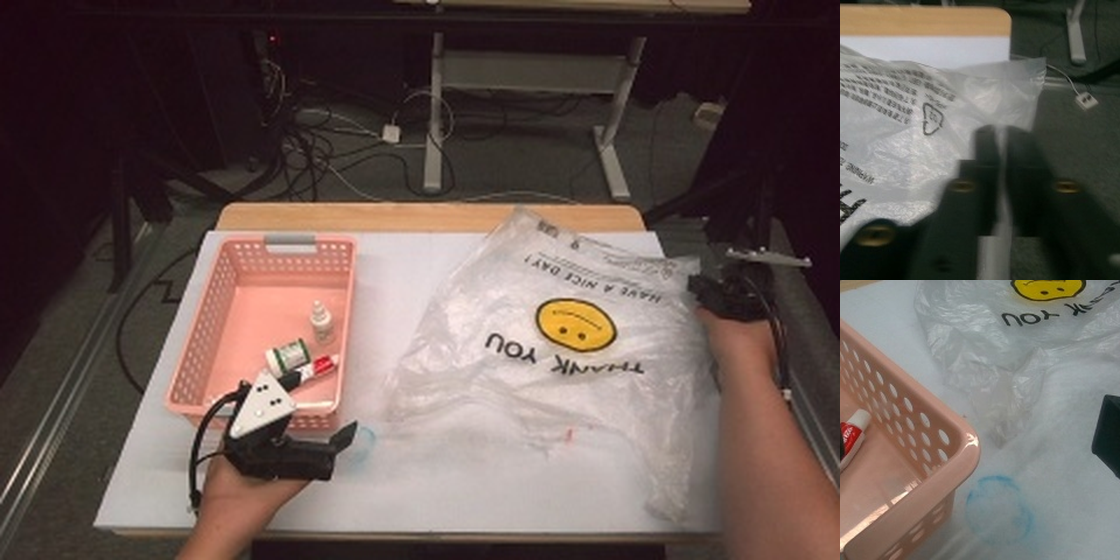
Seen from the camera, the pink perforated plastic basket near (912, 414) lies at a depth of 13.8 cm.
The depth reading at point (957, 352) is 28.4 cm.
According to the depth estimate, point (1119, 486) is 19.6 cm from the camera.
